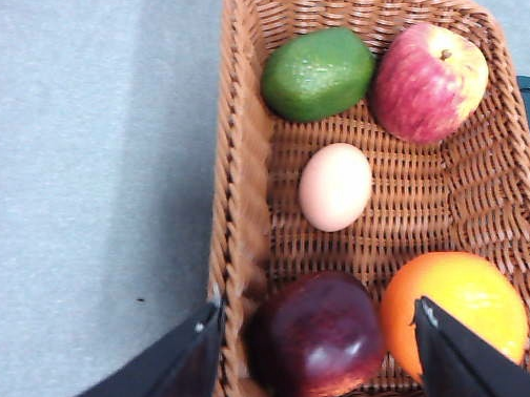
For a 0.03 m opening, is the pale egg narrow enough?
No
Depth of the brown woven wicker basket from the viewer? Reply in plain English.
0.244 m or so.
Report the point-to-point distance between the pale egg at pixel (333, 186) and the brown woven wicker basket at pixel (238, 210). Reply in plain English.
Around 0.064 m, point to point.
